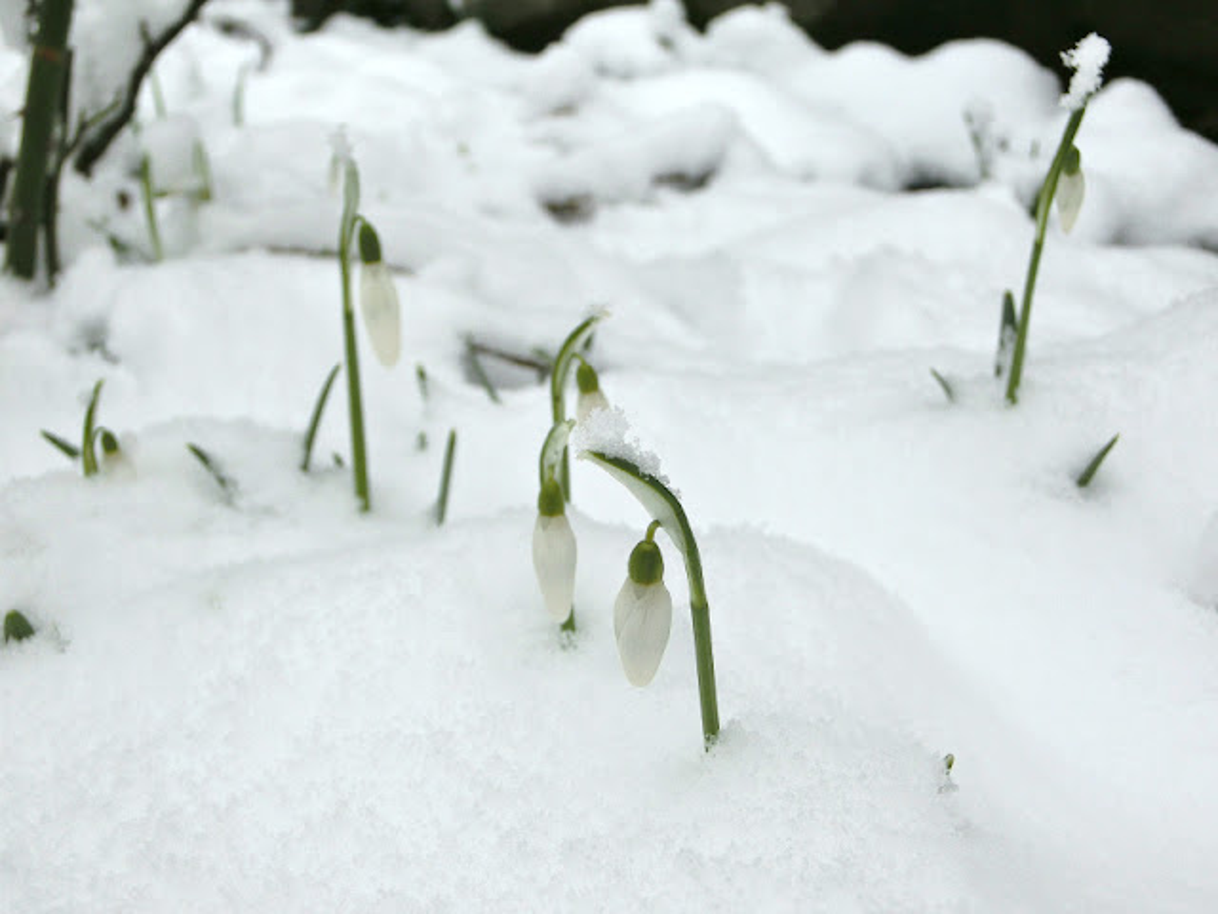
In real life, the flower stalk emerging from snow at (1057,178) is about 9.4cm long.
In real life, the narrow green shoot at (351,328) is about 9.3cm long.
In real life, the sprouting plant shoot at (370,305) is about 9.4cm long.
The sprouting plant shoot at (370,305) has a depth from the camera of 40.9cm.
